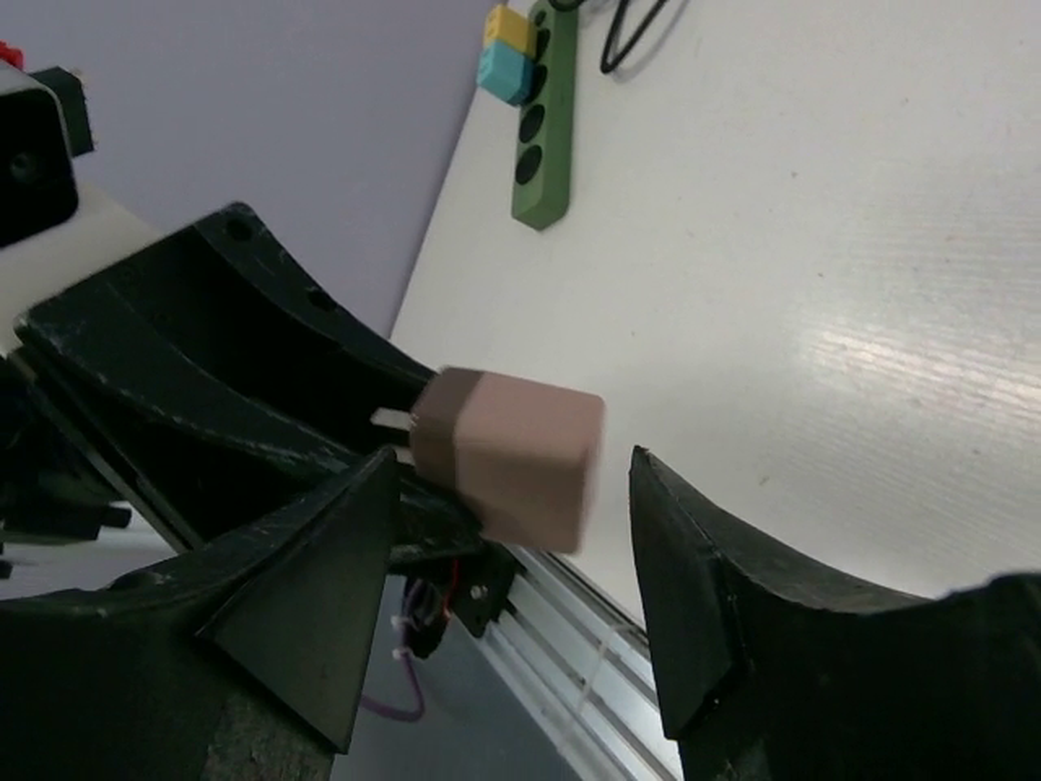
- Would you say the small brownish-pink block @ [505, 440] is wider than 2 centimetres?
- yes
- How does the green plastic power strip compare with the small brownish-pink block @ [505, 440] in distance from the camera? Answer farther or closer.
- farther
- What vertical direction in the picture is the small brownish-pink block @ [505, 440] from the green plastic power strip, up or down?
- down
